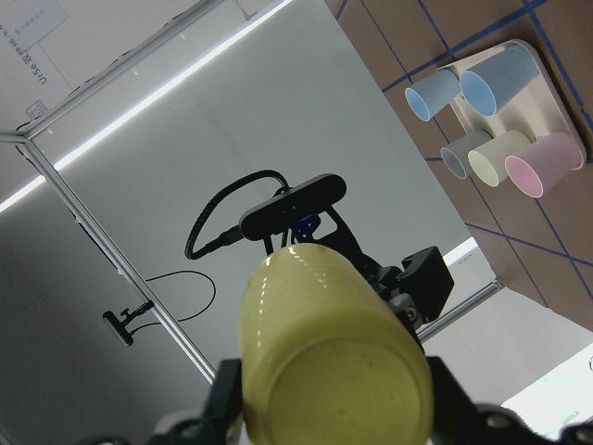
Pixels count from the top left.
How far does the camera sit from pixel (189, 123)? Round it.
8 feet.
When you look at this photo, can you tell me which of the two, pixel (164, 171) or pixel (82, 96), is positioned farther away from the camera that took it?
Pixel (164, 171).
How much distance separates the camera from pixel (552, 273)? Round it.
3 feet.
